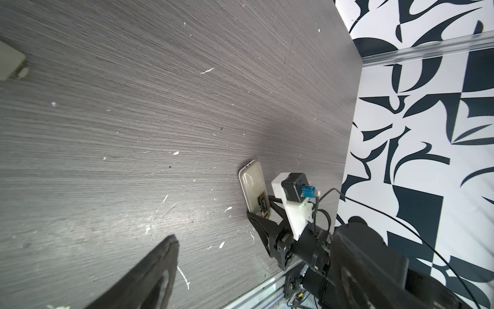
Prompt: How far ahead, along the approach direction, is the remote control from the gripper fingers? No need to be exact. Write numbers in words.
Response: Nineteen centimetres

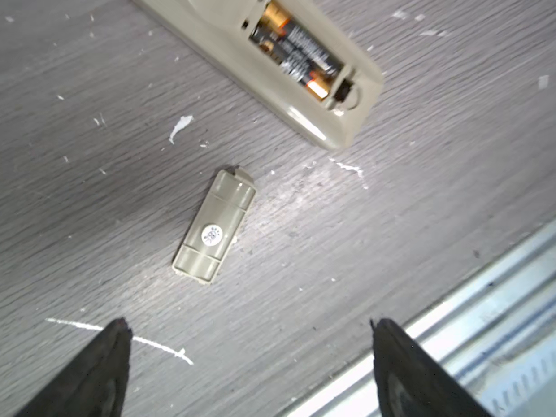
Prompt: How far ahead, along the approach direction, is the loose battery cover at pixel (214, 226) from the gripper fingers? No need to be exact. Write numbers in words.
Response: Seven centimetres

